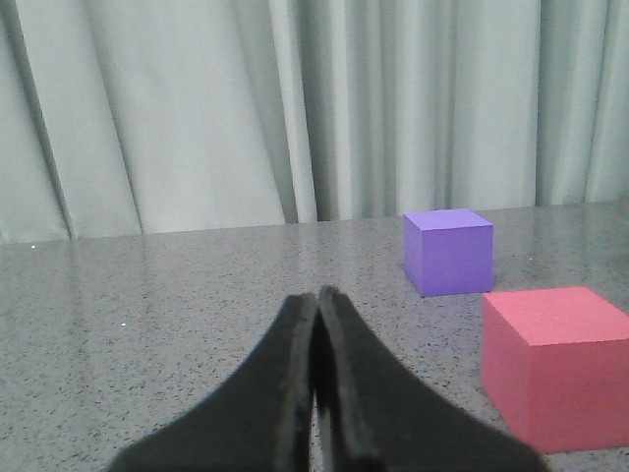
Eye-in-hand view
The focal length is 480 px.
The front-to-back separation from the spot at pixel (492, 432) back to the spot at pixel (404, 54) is 57 cm.
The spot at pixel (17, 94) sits 61 cm from the camera.
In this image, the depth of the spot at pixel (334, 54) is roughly 62 cm.
